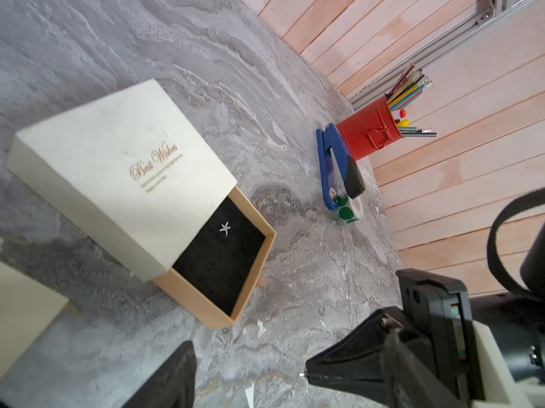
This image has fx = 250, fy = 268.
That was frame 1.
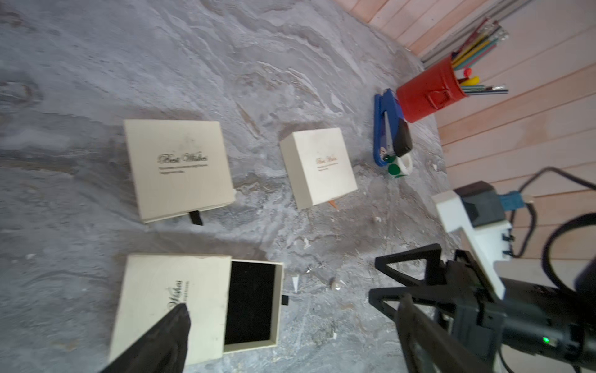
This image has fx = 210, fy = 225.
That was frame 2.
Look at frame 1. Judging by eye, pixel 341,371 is 15.5 cm from the camera.
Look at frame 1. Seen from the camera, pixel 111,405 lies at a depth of 13.6 cm.
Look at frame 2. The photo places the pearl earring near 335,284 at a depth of 29.2 cm.
